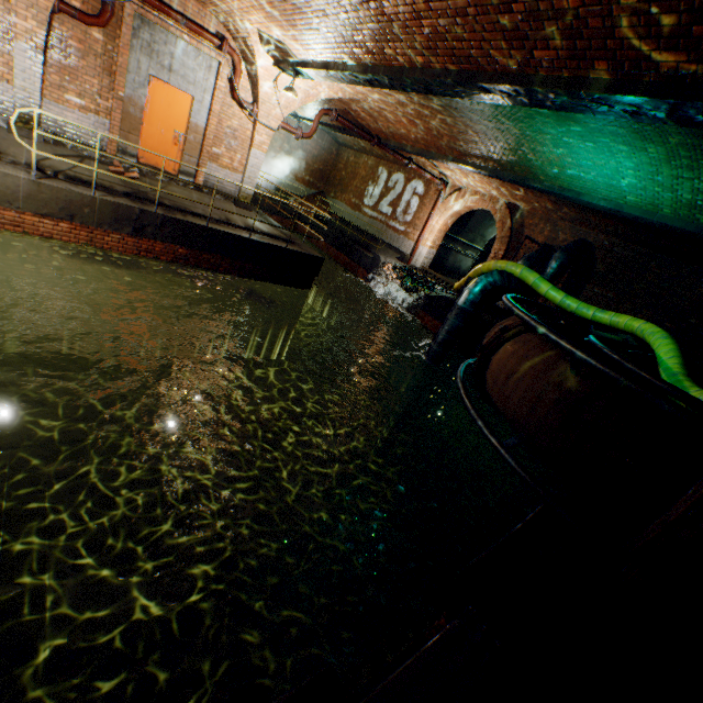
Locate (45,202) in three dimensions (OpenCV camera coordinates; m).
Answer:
(-6.49, -3.16, 7.45)

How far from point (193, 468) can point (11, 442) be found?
149 inches

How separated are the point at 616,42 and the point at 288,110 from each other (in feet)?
31.5

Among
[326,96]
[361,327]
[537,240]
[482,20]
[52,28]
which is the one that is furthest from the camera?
[361,327]

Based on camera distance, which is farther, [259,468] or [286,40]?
[259,468]

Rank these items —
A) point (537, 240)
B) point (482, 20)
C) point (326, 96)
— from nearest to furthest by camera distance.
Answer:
point (482, 20) < point (326, 96) < point (537, 240)

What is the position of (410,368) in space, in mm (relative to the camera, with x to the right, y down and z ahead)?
(2539, 736, 15188)

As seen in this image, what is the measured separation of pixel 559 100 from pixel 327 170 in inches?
848

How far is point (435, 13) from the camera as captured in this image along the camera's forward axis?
14.5 feet

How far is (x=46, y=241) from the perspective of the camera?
25.5 ft

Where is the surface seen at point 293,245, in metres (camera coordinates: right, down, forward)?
(-1.98, -3.64, 12.05)

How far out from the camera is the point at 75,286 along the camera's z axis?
8633 mm

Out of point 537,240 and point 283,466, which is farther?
point 537,240

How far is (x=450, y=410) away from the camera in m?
13.7

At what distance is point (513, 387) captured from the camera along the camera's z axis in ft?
10.9

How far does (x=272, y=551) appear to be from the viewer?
8.00 metres

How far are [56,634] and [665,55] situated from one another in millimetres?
10599

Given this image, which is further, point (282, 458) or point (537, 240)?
point (537, 240)

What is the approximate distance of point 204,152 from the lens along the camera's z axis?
408 inches

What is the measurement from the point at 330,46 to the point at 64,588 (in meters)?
11.0

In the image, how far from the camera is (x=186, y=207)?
999 centimetres

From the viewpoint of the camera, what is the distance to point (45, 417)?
8.36 metres

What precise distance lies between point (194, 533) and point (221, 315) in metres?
6.29
